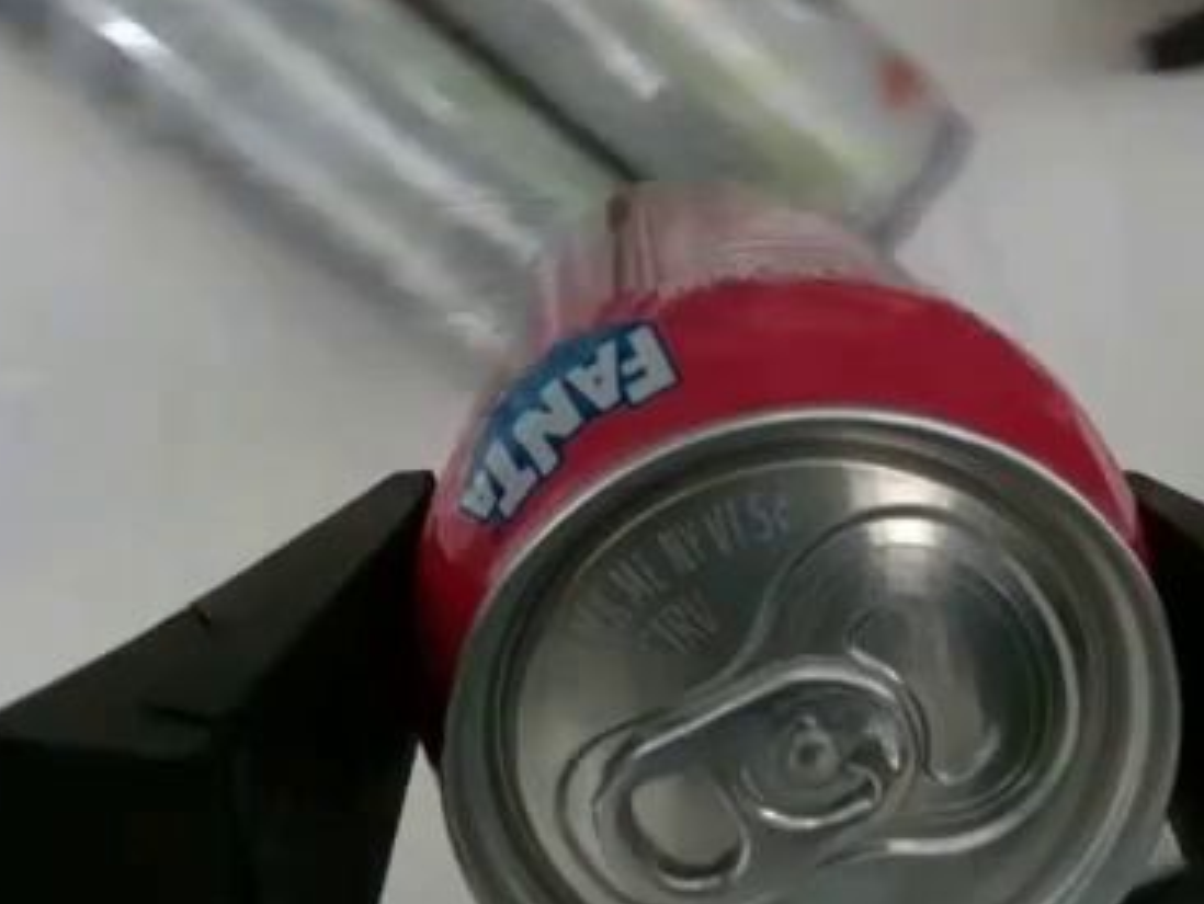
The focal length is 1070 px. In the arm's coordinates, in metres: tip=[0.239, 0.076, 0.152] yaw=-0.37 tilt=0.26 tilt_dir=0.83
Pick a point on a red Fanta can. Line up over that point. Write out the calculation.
Red Fanta can: at (804, 596)
Where the gripper would land: (785, 534)
Offset right in the picture: about -0.005 m
Offset up in the picture: about 0.005 m (measured parallel to the ground, though from here the point appears below the landing spot)
Picture right, in the arm's axes = (cos(yaw), sin(yaw)) = (cos(-0.37), sin(-0.37)) = (0.932, -0.362)
Picture up, in the arm's axes = (-sin(yaw), cos(yaw)) = (0.362, 0.932)
Move = offset right * picture right + offset up * picture up = -0.005 * (0.932, -0.362) + 0.005 * (0.362, 0.932) = (-0.003, 0.006) m
New position = tip + move = (0.239, 0.076) + (-0.003, 0.006) = (0.236, 0.082) m
Distance to move = sqrt((-0.003)^2 + 0.006^2) = 0.007 m
Lined up before moving (within 0.02 m)? 0.007 < 0.02, so yes
